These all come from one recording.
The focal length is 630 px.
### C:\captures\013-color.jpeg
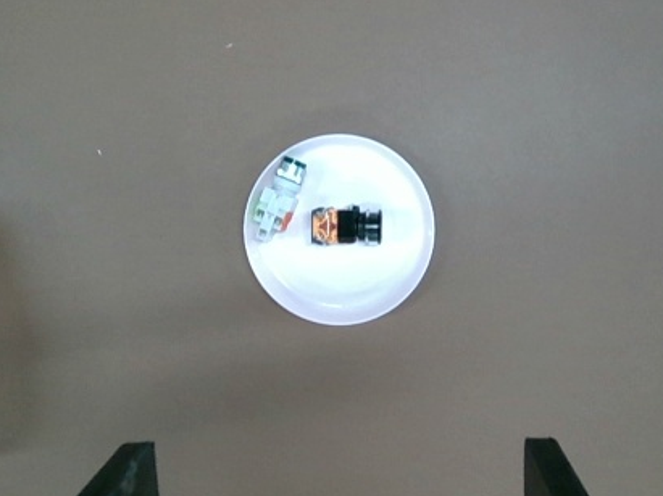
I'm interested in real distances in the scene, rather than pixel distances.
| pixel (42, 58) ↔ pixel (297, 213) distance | 30 cm |
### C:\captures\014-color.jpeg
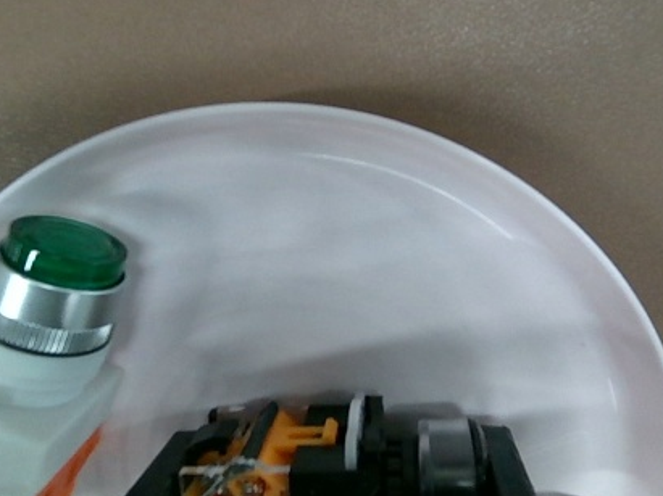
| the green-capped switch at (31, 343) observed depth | 13 cm |
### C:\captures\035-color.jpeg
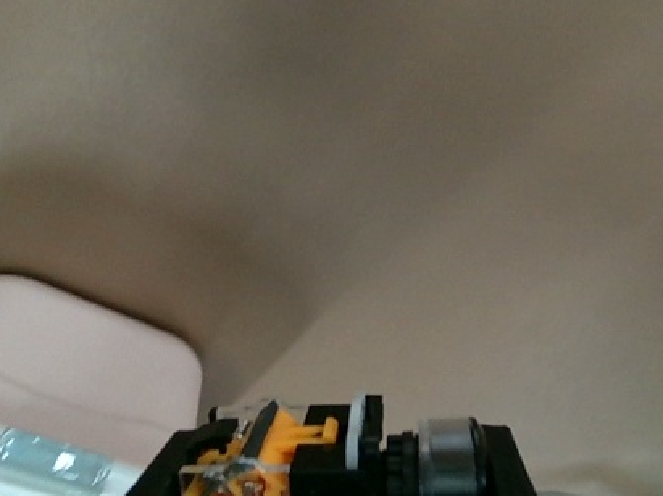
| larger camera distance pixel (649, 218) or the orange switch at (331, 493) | pixel (649, 218) |
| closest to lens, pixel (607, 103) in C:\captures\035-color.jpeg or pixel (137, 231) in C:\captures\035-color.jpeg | pixel (607, 103) in C:\captures\035-color.jpeg |
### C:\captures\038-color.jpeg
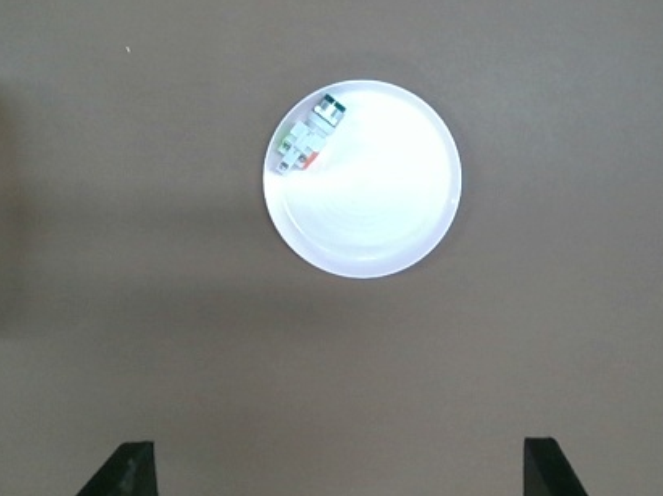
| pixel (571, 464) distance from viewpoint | 62 cm |
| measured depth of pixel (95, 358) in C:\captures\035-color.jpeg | 46 cm |
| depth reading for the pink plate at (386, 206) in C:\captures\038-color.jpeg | 59 cm |
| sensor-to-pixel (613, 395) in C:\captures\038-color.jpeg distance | 61 cm |
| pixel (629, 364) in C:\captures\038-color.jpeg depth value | 60 cm |
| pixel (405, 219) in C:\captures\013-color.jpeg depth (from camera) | 61 cm |
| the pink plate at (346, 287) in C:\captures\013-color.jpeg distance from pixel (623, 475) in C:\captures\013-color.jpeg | 34 cm |
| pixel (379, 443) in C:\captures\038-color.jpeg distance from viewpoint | 64 cm |
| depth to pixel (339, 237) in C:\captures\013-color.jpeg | 61 cm |
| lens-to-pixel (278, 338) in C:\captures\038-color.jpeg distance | 63 cm |
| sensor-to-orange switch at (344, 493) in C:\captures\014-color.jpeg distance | 13 cm |
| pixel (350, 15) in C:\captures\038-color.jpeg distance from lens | 57 cm |
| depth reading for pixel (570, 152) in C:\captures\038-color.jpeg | 57 cm |
